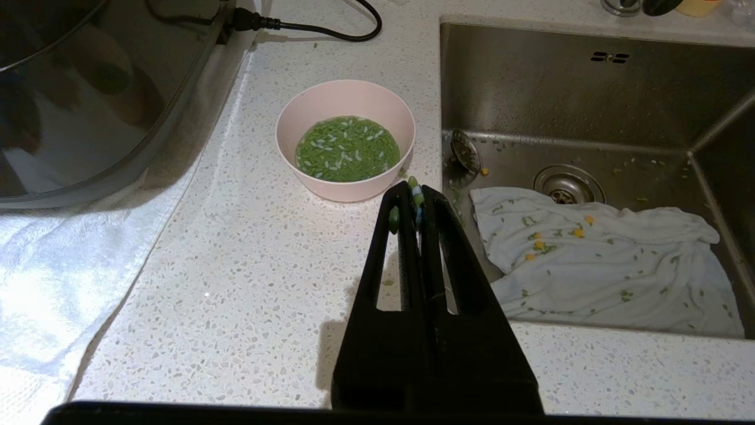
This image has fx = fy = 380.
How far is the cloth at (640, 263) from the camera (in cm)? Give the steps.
True size: about 35.8 cm
Edges: (485, 250), (724, 271)
Size in the image = sqrt((724 - 485)^2 + (271 - 250)^2) = 240 px
Depth = focal length * true size / size in the image = 380 * 35.8 / 240 = 56.7 cm
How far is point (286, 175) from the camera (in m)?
0.361
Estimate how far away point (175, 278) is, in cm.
30.6
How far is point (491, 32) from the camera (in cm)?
52.0
